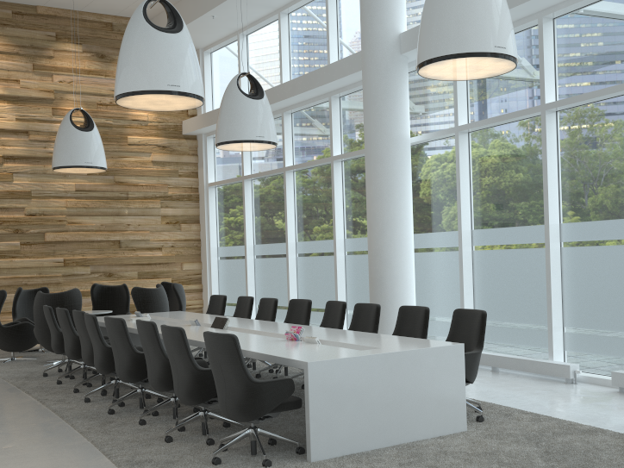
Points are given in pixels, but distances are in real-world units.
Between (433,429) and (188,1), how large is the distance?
11529 millimetres

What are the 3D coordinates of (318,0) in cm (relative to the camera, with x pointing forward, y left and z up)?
(1361, -12, 411)

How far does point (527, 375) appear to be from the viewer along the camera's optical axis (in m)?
8.99

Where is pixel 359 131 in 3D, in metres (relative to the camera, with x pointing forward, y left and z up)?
(12.59, -0.79, 1.68)

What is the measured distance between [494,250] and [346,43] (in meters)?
4.87

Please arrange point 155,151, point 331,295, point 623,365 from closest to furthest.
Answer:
point 623,365
point 331,295
point 155,151

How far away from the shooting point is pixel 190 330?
8433 millimetres

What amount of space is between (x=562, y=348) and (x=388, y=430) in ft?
12.5

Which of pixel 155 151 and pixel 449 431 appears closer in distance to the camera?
pixel 449 431

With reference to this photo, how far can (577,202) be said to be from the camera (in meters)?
8.65

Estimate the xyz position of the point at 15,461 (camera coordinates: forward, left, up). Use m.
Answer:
(5.95, 2.28, -1.76)

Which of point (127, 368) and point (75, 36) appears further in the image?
point (75, 36)

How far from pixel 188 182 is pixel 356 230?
5.61 metres

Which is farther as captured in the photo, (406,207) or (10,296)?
(10,296)

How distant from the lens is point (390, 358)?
5.88 metres

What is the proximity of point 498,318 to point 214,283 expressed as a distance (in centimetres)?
839

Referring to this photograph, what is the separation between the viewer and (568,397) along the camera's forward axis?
7.53 m

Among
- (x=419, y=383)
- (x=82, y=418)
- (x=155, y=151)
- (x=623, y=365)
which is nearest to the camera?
(x=419, y=383)

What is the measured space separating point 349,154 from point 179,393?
6962 millimetres

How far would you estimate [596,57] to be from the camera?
8.38 m

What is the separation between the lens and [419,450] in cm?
568

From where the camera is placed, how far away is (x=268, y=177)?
49.7 feet

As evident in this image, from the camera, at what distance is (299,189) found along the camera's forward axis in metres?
14.2
